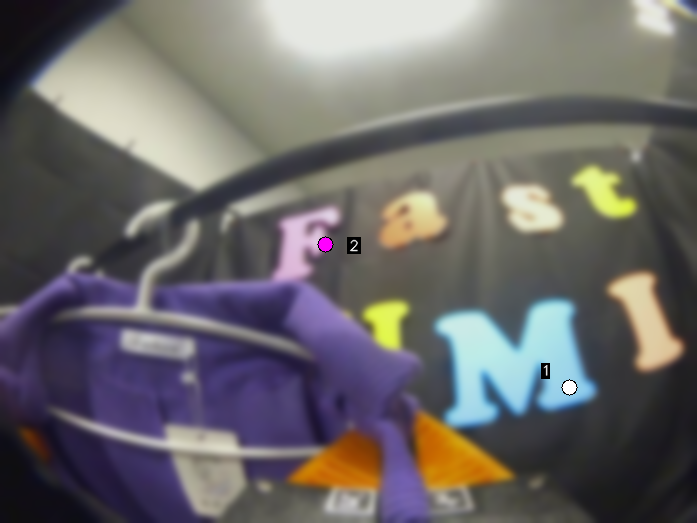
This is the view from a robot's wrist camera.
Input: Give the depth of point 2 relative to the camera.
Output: 1072 mm.
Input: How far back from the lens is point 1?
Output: 423 mm.
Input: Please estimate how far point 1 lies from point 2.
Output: 916 mm.
